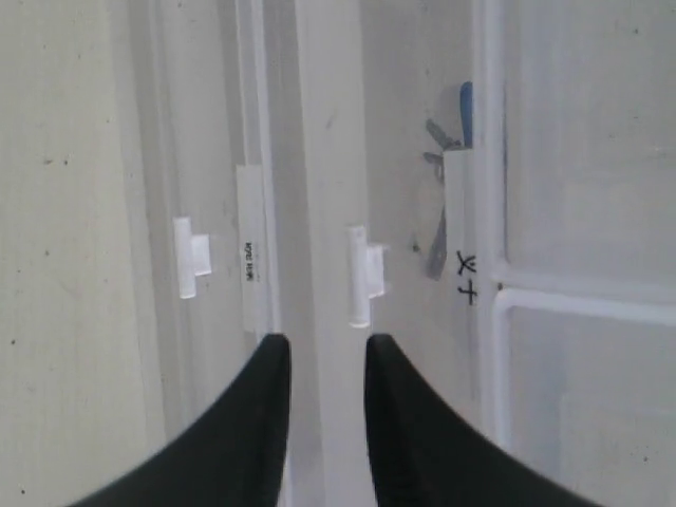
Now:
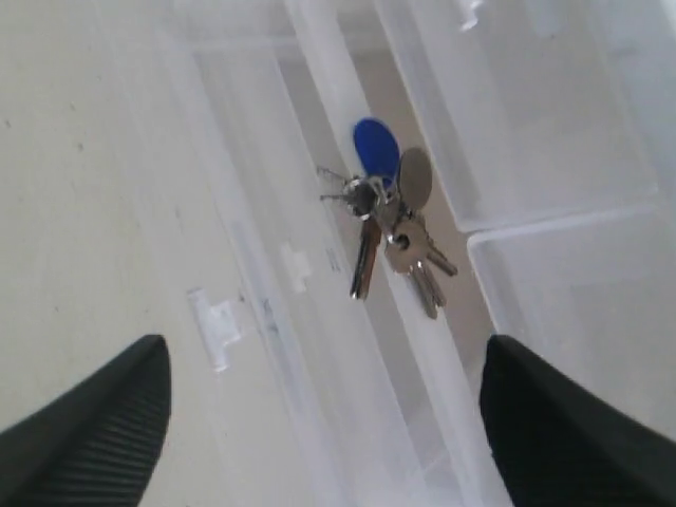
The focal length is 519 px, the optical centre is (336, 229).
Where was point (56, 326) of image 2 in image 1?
out of view
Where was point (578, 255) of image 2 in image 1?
out of view
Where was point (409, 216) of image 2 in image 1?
moved
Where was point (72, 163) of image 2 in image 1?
out of view
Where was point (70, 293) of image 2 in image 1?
out of view
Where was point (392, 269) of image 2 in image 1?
moved
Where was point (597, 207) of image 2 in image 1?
out of view
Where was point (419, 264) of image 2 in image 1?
moved
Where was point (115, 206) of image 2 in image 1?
out of view
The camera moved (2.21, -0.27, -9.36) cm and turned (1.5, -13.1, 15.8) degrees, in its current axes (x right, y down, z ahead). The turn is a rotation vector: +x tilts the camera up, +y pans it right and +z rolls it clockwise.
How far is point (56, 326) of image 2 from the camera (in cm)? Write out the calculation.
Match in image 1: out of view, so can't triangulate
Depth by eye ≈ 24.5 cm
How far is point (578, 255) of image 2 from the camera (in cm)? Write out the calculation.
Match in image 1: out of view, so can't triangulate
Depth by eye ≈ 18.9 cm
